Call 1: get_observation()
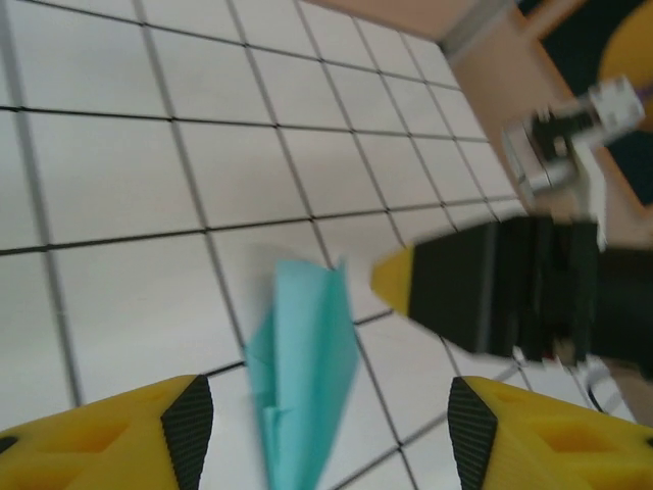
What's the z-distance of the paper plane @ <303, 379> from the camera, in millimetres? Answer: Approximately 270 millimetres
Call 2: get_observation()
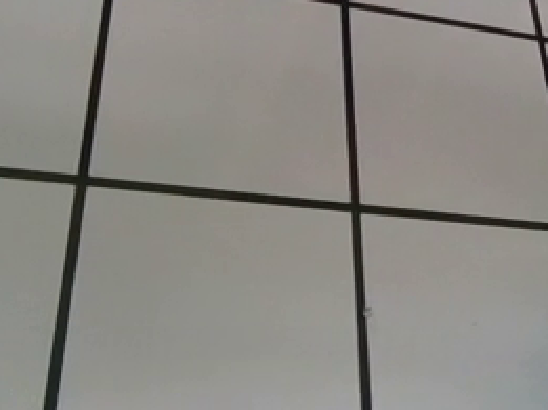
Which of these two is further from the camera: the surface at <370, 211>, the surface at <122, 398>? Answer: The surface at <370, 211>
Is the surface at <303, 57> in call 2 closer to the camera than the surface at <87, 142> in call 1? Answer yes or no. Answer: No
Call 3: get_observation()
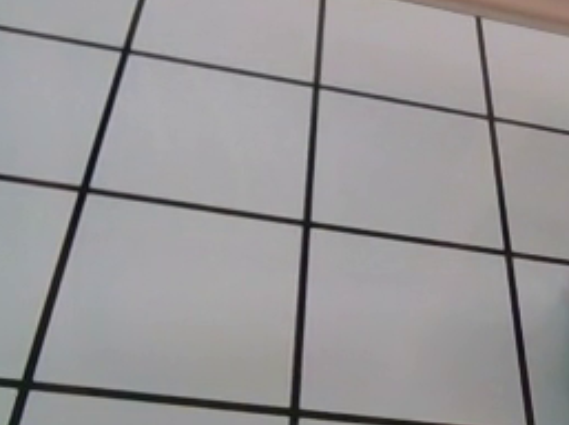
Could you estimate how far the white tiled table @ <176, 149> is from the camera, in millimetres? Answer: Approximately 434 millimetres
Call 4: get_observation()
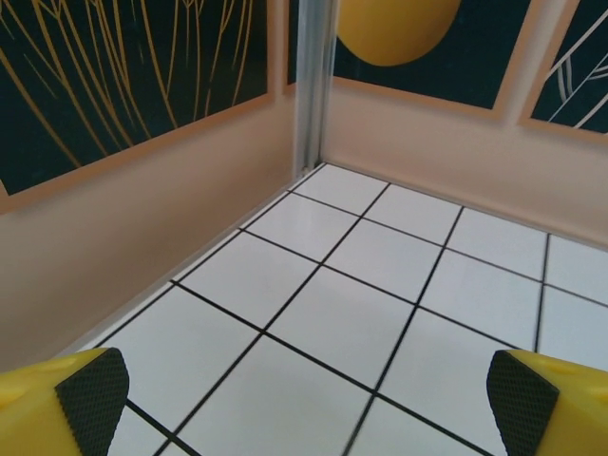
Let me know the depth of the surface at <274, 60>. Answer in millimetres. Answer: Approximately 460 millimetres
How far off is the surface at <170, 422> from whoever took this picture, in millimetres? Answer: Approximately 248 millimetres
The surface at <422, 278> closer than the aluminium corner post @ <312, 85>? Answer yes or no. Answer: Yes
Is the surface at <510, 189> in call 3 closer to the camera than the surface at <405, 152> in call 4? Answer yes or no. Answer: Yes
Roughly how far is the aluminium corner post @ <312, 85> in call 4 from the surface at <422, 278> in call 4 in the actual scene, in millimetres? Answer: Approximately 309 millimetres
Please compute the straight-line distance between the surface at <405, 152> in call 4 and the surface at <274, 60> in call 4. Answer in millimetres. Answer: Approximately 215 millimetres
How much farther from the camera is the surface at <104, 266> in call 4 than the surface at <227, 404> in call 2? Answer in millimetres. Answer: 51 millimetres
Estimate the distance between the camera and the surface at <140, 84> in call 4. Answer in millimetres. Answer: Approximately 315 millimetres
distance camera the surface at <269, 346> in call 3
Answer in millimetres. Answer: Approximately 365 millimetres
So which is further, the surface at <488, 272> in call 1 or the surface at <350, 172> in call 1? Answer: The surface at <350, 172> in call 1
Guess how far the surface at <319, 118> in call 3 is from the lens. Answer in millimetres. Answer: Approximately 465 millimetres
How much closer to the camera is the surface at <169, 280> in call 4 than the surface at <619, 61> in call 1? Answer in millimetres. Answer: 215 millimetres
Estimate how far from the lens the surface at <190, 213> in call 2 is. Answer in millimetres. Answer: Approximately 302 millimetres
